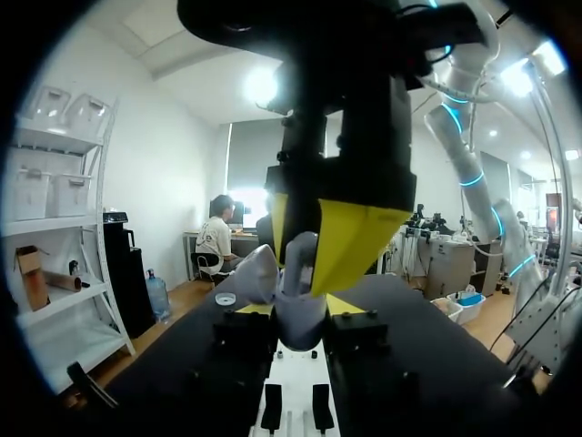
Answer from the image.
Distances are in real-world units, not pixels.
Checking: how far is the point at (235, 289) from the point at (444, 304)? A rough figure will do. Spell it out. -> One hundred forty-five centimetres
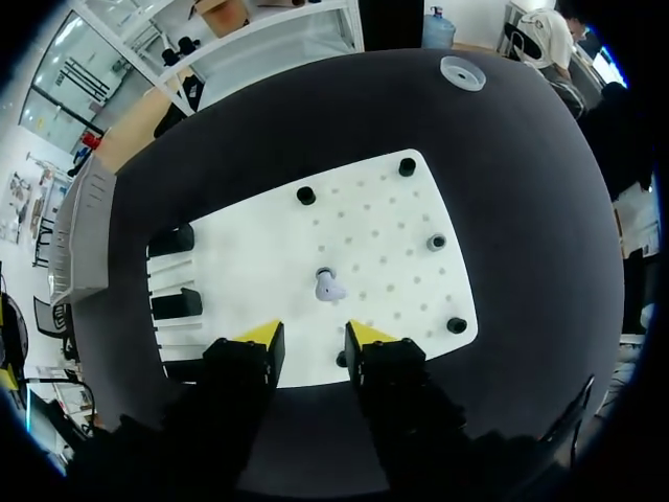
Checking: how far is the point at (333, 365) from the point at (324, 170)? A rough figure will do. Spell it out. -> Fifteen centimetres
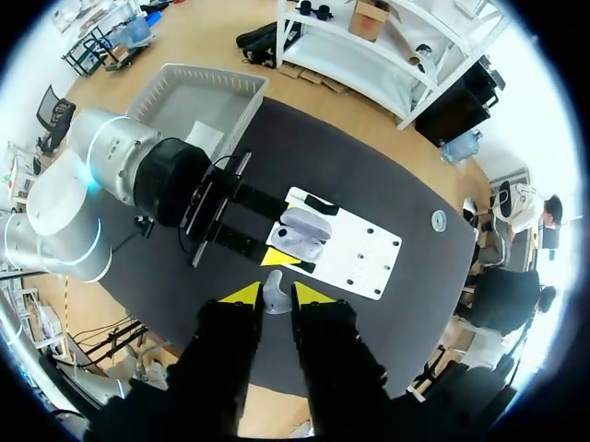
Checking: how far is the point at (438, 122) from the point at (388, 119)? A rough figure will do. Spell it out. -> Forty-five centimetres
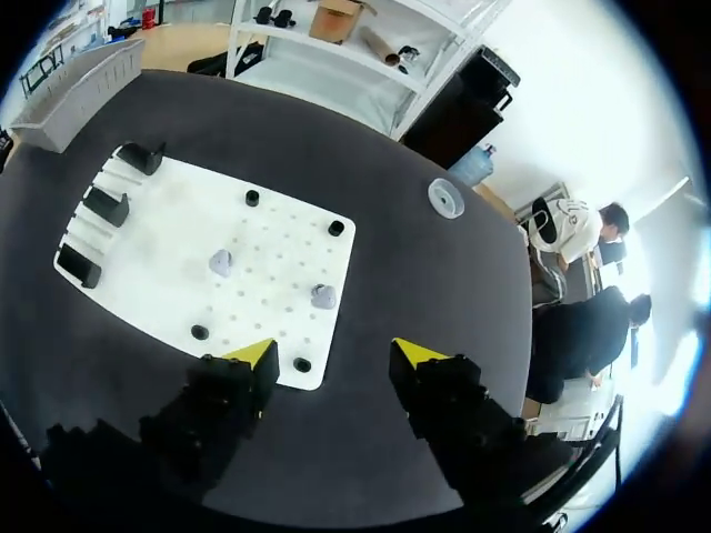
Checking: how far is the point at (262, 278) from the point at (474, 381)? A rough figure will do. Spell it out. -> Sixteen centimetres
